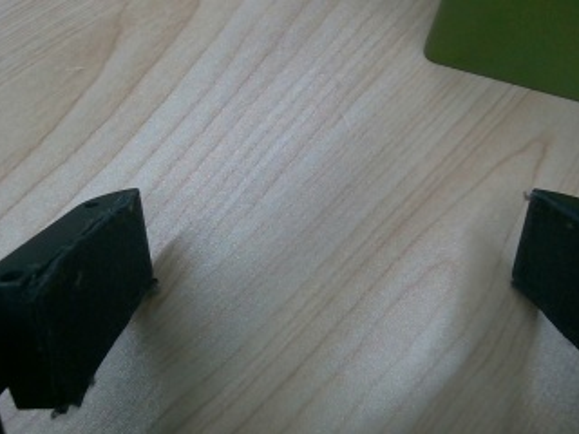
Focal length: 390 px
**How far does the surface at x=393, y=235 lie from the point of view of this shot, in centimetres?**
Approximately 10.0 centimetres.

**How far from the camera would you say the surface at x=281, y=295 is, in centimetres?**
9.5 centimetres or so.

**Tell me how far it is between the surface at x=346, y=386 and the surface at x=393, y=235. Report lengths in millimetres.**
They're about 38 millimetres apart.

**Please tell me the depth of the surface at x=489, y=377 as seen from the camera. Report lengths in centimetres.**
Looks like 8.6 centimetres.

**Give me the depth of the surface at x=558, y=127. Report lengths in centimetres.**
About 11.2 centimetres from the camera.

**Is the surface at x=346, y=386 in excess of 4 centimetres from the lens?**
Yes.

